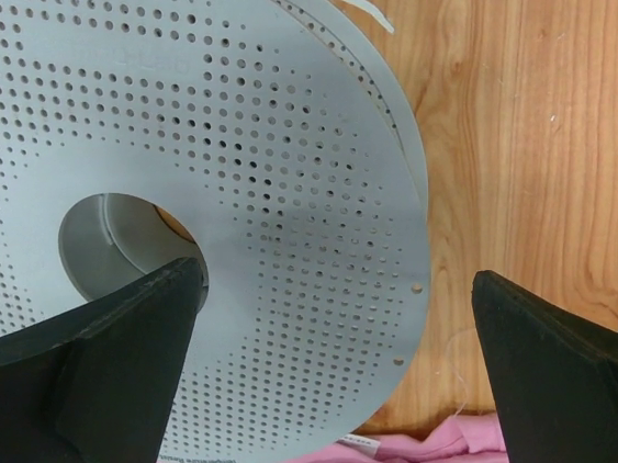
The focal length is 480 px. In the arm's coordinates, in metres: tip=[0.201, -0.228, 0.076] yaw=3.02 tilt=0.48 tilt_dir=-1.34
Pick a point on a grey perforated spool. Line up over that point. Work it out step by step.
Grey perforated spool: at (88, 71)
Where the gripper would land: (335, 272)
Gap right in the image ≈ -0.070 m
Gap up in the image ≈ 0.059 m
Image right, in the arm's axes = (cos(yaw), sin(yaw)) = (cos(3.02), sin(3.02)) = (-0.993, 0.121)
Image up, in the arm's axes = (-sin(yaw), cos(yaw)) = (-0.121, -0.993)
Move = gap right · image right + gap up · image up = -0.070 · (-0.993, 0.121) + 0.059 · (-0.121, -0.993) = (0.062, -0.067) m
Target = tip + move = (0.201, -0.228) + (0.062, -0.067) = (0.263, -0.295) m
Distance to move = √(0.062² + (-0.067)²) = 0.091 m
Lined up before the move (within 0.02 m)? 0.091 ≥ 0.02, so no
